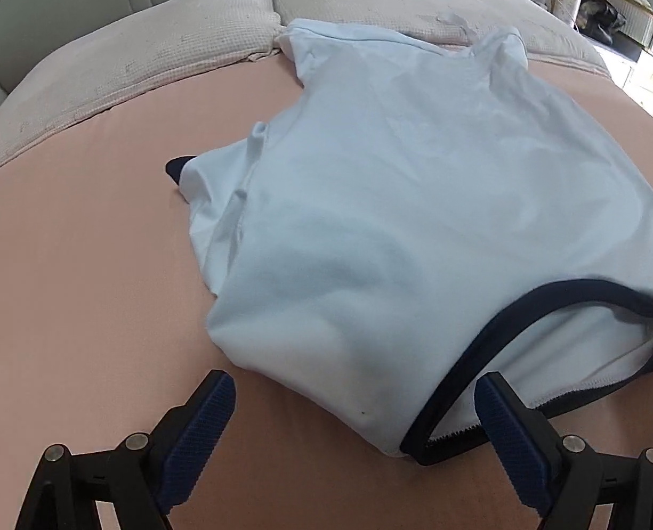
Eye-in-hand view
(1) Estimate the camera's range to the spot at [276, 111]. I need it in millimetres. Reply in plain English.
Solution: The spot at [276, 111] is at a depth of 272 mm.
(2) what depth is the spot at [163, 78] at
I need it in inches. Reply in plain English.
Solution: The spot at [163, 78] sits 13.3 in from the camera.
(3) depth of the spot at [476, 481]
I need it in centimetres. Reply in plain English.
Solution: From where the picture was taken, the spot at [476, 481] is about 10.6 cm away.
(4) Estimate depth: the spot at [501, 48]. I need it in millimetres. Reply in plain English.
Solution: The spot at [501, 48] appears at a camera distance of 288 mm.
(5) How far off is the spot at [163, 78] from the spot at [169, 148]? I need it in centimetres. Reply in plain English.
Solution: The spot at [169, 148] and the spot at [163, 78] are 18.0 cm apart.
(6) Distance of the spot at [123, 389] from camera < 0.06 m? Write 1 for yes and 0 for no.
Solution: 0
